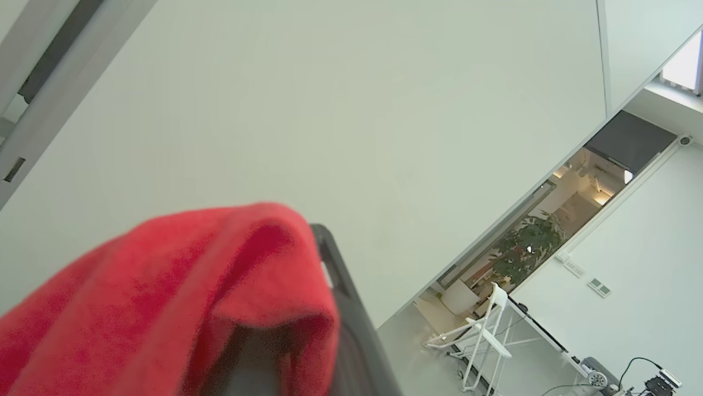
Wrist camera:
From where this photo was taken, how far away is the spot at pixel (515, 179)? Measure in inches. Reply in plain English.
The camera sees the spot at pixel (515, 179) at a depth of 42.2 in.
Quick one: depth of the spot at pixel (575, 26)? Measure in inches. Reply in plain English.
In camera coordinates, the spot at pixel (575, 26) has a depth of 30.9 in.
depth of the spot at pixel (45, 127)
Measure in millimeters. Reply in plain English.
Relative to the camera, the spot at pixel (45, 127) sits at a depth of 393 mm.
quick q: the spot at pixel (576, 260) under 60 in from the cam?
No.
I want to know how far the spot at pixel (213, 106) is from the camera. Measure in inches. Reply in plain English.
The z-distance from the camera to the spot at pixel (213, 106) is 19.3 in.
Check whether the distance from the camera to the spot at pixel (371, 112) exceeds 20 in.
Yes.
